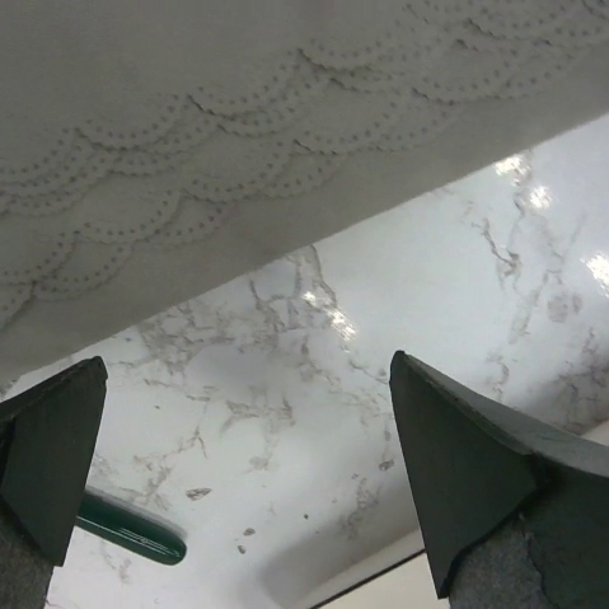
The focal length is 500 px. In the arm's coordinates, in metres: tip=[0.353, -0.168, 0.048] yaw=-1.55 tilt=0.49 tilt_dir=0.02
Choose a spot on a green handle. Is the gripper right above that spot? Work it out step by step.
Green handle: at (104, 519)
Spot straight below the gripper: (247, 319)
Error right in the picture ≈ -0.062 m
Error up in the picture ≈ -0.089 m
Picture right, in the arm's axes = (cos(yaw), sin(yaw)) = (cos(-1.55), sin(-1.55)) = (0.021, -1.000)
Picture up, in the arm's axes = (-sin(yaw), cos(yaw)) = (1.000, 0.021)
Move = error right · picture right + error up · picture up = -0.062 · (0.021, -1.000) + (-0.089) · (1.000, 0.021) = (-0.090, 0.060) m
Goal = tip + move = (0.353, -0.168) + (-0.090, 0.060) = (0.263, -0.108) m
Distance to move = √((-0.090)² + 0.060²) = 0.108 m
Lined up (within 0.02 m)? 0.108 ≥ 0.02, so no
